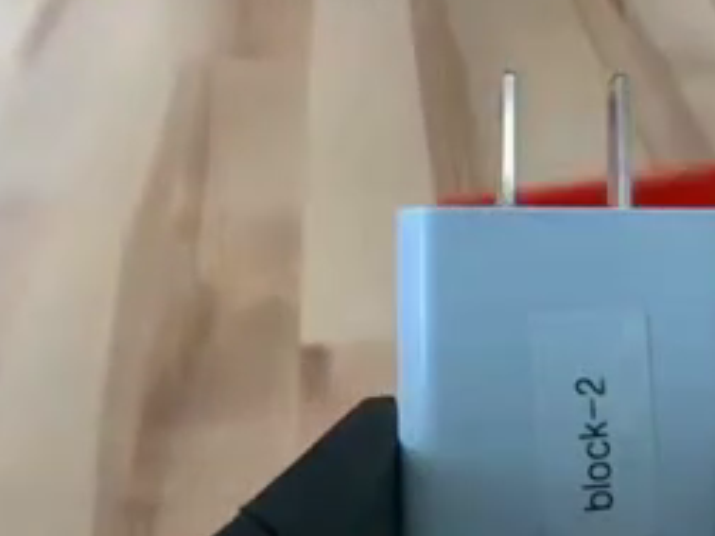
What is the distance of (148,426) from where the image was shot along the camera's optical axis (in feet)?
0.84

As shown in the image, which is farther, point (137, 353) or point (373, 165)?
point (373, 165)

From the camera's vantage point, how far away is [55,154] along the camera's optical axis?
362 millimetres

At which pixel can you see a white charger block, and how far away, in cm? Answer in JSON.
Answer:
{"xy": [574, 432], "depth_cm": 8.3}

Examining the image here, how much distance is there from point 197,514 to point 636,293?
0.17 meters

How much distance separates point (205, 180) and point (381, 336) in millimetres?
106

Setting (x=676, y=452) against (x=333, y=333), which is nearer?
(x=676, y=452)

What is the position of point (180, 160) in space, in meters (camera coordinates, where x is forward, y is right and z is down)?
(0.348, -0.063, -0.039)

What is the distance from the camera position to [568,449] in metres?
0.08

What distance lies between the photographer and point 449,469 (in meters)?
0.09

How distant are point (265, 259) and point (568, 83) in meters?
0.14

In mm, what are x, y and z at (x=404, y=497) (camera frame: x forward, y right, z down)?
(87, 5, 22)

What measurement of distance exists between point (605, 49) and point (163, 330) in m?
0.21

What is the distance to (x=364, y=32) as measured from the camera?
399 millimetres

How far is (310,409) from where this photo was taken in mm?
250

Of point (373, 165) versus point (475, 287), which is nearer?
point (475, 287)

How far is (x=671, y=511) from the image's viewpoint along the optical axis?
0.268ft

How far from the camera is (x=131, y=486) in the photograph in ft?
0.79
